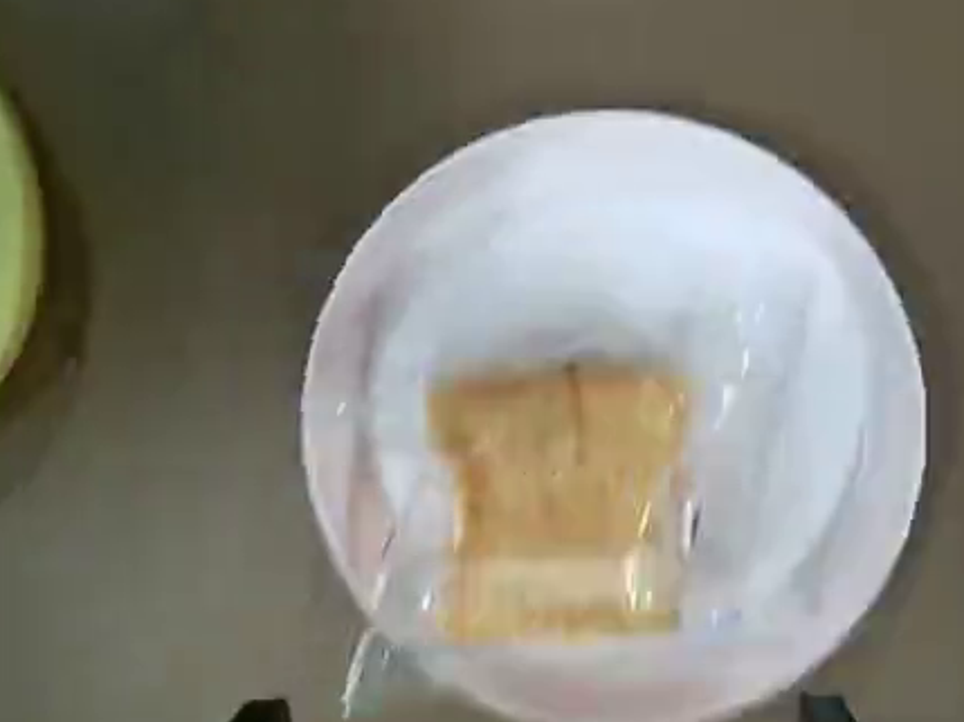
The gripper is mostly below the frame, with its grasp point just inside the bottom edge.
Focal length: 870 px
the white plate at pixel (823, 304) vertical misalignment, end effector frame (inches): 2.7 up
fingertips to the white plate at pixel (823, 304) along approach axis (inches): 4.6
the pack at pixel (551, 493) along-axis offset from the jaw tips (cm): 12.0
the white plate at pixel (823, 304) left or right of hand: right
